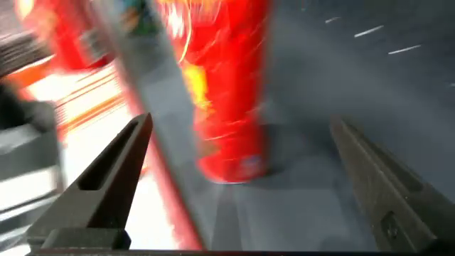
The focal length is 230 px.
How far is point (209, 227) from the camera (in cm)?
20.4
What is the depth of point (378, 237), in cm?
8.5
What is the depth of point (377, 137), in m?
0.26
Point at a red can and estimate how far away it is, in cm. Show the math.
Location: (55, 18)
Edge pixels: (42, 41), (90, 19)
Size in the image = √((90 - 42)² + (41 - 19)²) = 53 px
Actual size ≈ 6.0 cm
Distance from the camera = focal length × actual size / size in the image = 230 × 6.0 / 53 = 26.0 cm
